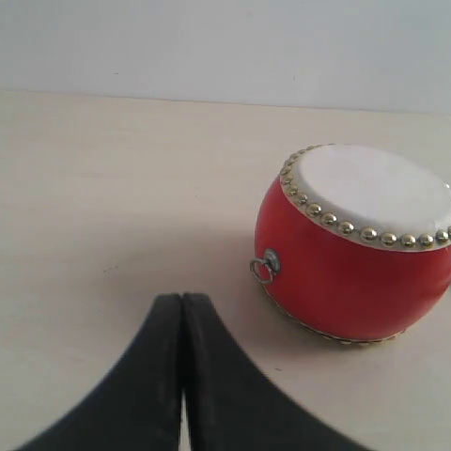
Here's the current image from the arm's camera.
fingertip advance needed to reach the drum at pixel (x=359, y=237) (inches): 6
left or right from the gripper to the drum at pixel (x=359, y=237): right
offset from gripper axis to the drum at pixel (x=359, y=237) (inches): right 4 and down 2
